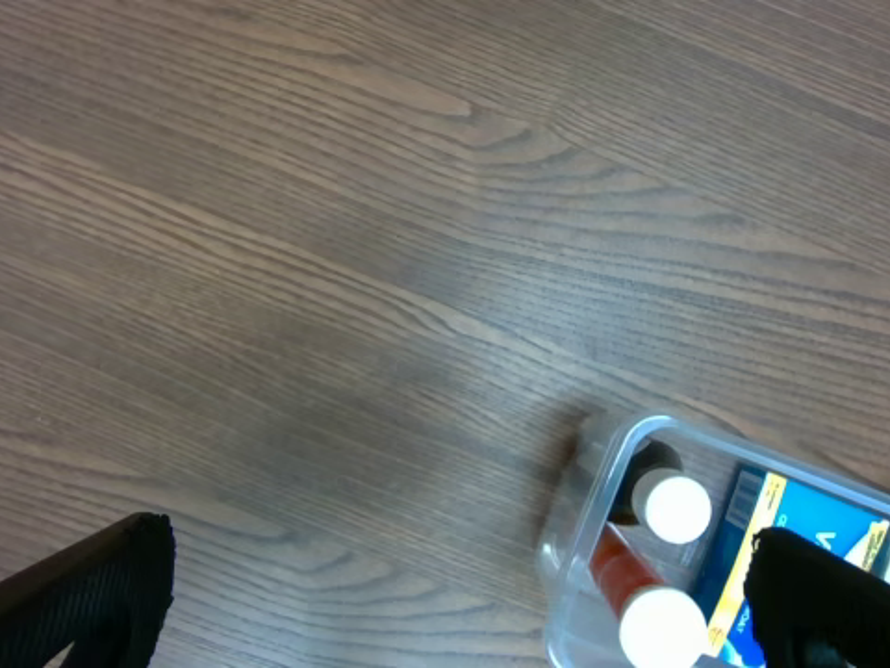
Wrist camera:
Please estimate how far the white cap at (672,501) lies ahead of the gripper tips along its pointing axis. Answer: 0.132 metres
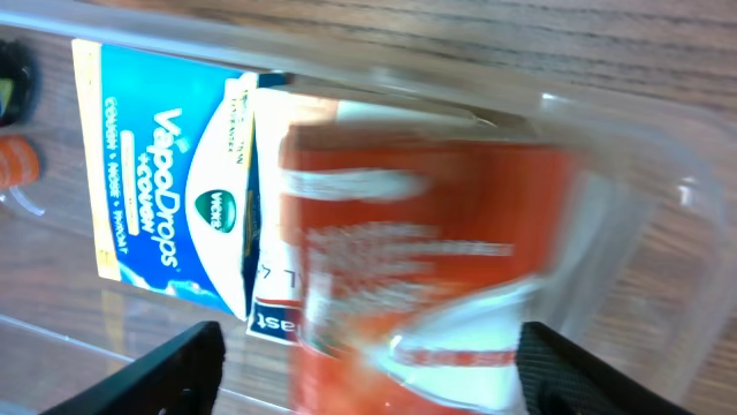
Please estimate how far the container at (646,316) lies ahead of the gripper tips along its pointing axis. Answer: 0.062 metres
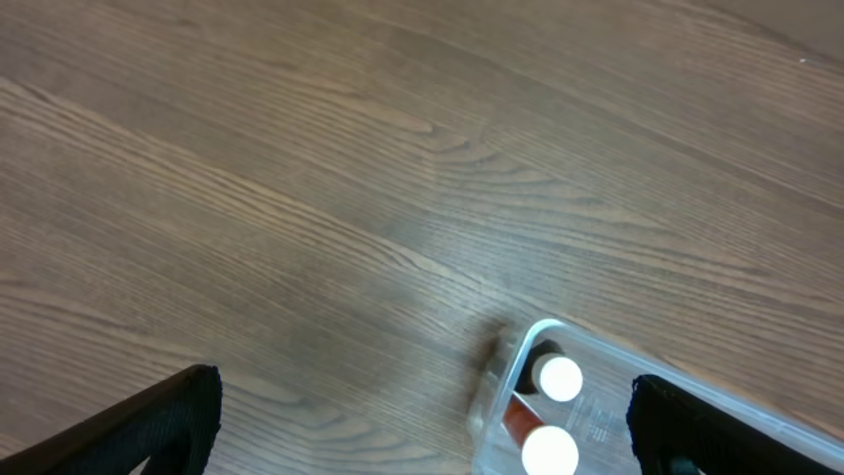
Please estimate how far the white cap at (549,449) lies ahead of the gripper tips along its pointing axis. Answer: 0.106 metres
